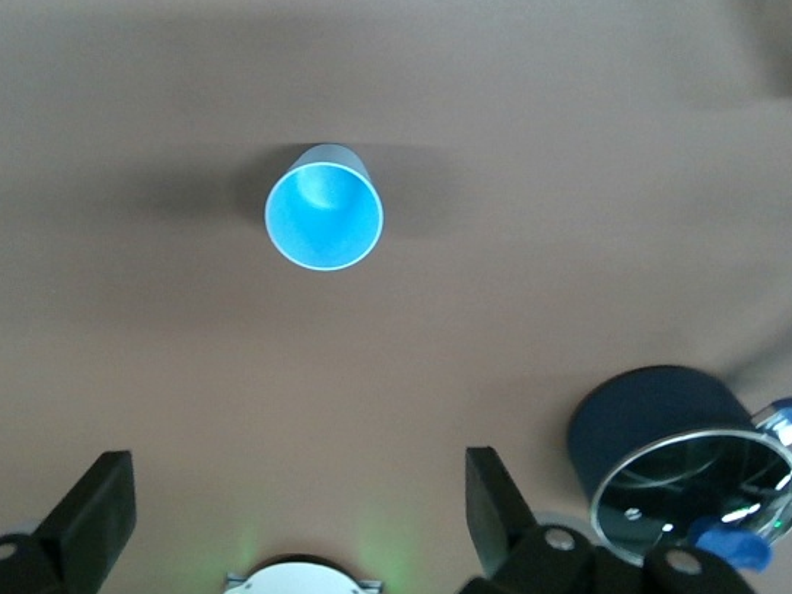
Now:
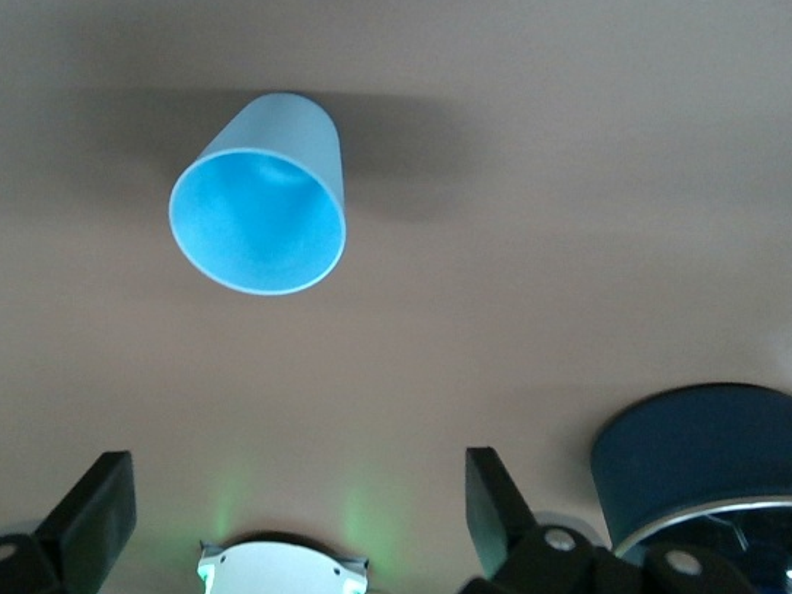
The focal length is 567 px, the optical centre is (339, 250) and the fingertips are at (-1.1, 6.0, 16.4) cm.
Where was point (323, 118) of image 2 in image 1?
[357, 158]
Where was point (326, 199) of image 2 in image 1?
[370, 201]
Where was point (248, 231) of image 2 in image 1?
[306, 235]
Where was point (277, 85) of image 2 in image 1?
[323, 139]
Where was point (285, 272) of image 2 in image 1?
[334, 257]
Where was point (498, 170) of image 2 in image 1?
[475, 196]
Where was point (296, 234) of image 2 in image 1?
[340, 236]
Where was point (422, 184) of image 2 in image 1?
[422, 209]
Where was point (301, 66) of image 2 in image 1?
[338, 125]
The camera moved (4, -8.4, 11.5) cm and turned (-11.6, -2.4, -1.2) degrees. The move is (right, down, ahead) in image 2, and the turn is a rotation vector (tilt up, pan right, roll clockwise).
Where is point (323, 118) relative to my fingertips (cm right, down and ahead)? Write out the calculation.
In image 1: (357, 158)
Lens distortion: small
With the camera's turn undone = (357, 158) rotated by (11.6, 2.4, 1.2) degrees = (386, 35)
Parallax in y = 35 - 118 = -83 px
Pixels from centre = 35 - 250 = -215 px
Depth = (focal length · move down - pixels from centre · move ahead) / parallax = (567 · (-8.4) - (-215) · 11.5) / (-83) = (-4762.8 - (-2472.5)) / (-83) = -2290.3 / (-83) = 27.6 cm
Right of the camera = (x - centre x) · depth / focal length = (323 - 339) · 27.6 / 567 = -0.8 cm
Down from the camera = (y - centre y) · depth / focal length = (118 - 250) · 27.6 / 567 = -6.4 cm
Offset = (right, down, depth) - fingertips = (-0.8, -6.4, 27.6) - (-1.1, 6.0, 16.4) = (0.3, -12.4, 11.2) cm
Would the fingertips close on that exact spot? no
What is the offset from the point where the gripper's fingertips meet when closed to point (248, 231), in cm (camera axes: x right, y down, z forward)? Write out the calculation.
In image 1: (306, 235)
Lens distortion: small
With the camera's turn undone = (306, 235) rotated by (11.6, 2.4, 1.2) degrees = (331, 118)
Parallax in y = 118 - 231 = -113 px
Pixels from centre = 118 - 250 = -132 px
Depth = (focal length · move down - pixels from centre · move ahead) / parallax = (567 · (-8.4) - (-132) · 11.5) / (-113) = (-4762.8 - (-1518)) / (-113) = -3244.8 / (-113) = 28.7 cm
Right of the camera = (x - centre x) · depth / focal length = (248 - 339) · 28.7 / 567 = -4.6 cm
Down from the camera = (y - centre y) · depth / focal length = (231 - 250) · 28.7 / 567 = -1.0 cm
Offset = (right, down, depth) - fingertips = (-4.6, -1.0, 28.7) - (-1.1, 6.0, 16.4) = (-3.5, -7.0, 12.3) cm
Would the fingertips close on that exact spot? no
